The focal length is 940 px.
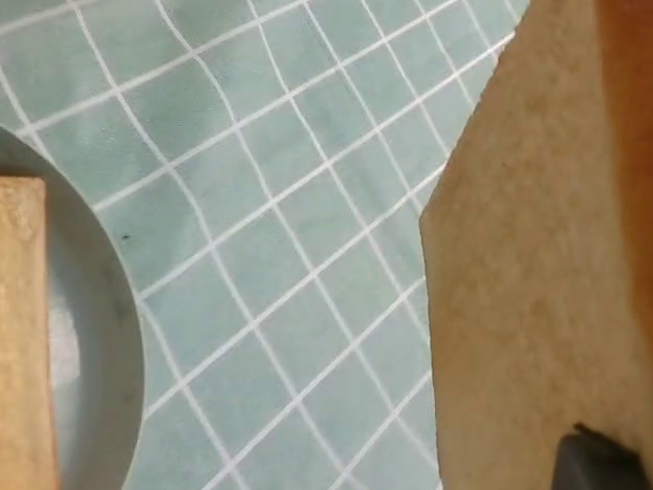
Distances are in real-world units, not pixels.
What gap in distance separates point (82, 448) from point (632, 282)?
26.4cm

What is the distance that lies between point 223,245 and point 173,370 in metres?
0.073

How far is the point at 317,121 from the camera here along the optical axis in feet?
1.737

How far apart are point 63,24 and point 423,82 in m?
0.254

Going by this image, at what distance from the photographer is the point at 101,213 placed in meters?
0.399

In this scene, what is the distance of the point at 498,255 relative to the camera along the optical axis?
0.167 meters

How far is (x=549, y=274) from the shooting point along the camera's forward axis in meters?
0.137

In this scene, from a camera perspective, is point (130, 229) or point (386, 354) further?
point (386, 354)

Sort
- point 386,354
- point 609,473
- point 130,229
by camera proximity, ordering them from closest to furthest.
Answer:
point 609,473 < point 130,229 < point 386,354

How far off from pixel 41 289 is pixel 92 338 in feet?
0.110

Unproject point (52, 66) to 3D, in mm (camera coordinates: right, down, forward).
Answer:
(-118, -77, 407)

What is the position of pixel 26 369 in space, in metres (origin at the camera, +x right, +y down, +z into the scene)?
(-0.099, 0.041, 0.309)

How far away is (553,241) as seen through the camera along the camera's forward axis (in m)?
0.135

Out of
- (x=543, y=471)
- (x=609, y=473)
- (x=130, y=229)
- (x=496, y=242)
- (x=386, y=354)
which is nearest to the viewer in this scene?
(x=609, y=473)

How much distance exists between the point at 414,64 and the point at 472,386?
0.437m

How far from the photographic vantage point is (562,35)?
132mm

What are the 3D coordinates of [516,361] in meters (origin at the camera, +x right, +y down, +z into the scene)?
(0.031, 0.019, 0.155)

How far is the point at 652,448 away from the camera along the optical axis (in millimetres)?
102

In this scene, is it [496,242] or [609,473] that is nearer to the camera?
[609,473]

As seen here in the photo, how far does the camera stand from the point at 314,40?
1.805 feet

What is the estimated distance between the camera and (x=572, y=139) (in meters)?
0.128

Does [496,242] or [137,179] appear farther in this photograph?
[137,179]

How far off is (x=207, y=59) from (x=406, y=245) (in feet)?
0.517
